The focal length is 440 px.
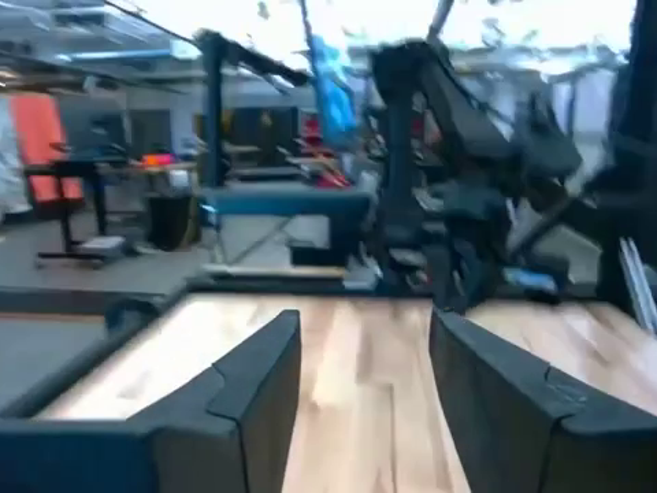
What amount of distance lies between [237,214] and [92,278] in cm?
320.0

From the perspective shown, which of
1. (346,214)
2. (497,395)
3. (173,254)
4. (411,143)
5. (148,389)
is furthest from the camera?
(173,254)

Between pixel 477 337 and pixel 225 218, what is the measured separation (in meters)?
1.191

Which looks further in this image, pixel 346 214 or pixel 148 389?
pixel 346 214

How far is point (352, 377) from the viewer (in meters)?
0.525

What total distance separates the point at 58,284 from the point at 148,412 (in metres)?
4.270

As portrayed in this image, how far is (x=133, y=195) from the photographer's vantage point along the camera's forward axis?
16.216 feet

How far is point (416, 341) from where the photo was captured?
0.613 m

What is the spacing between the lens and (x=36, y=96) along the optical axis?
499.7 cm

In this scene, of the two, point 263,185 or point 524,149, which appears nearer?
point 524,149

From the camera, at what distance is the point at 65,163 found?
4.057 metres

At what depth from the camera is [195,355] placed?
23.08 inches

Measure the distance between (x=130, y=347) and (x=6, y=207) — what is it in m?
5.795

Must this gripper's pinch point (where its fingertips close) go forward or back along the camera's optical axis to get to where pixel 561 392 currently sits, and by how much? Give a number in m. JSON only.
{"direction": "back", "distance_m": 0.044}

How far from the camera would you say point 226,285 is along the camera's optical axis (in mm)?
823

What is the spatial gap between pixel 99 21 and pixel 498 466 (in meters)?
5.930

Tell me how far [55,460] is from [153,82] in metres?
5.719

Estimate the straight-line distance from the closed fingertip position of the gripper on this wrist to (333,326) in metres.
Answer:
0.563

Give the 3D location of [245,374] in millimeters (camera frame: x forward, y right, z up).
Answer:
(72, -13, -21)

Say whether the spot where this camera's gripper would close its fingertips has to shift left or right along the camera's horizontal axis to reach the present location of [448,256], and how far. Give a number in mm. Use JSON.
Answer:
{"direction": "right", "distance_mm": 111}

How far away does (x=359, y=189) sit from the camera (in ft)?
3.672

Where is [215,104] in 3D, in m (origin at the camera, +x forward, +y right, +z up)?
(1.173, -0.299, 0.374)

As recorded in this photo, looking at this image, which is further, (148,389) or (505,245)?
(148,389)

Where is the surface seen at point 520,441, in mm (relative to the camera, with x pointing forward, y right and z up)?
(65, 29, -29)

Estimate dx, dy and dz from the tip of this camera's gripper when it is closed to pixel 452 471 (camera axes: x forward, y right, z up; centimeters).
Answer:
(26.4, 9.5, -17.1)

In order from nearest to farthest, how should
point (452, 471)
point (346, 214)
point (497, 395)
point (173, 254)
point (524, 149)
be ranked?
1. point (497, 395)
2. point (452, 471)
3. point (524, 149)
4. point (346, 214)
5. point (173, 254)

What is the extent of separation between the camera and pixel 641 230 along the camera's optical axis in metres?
0.712
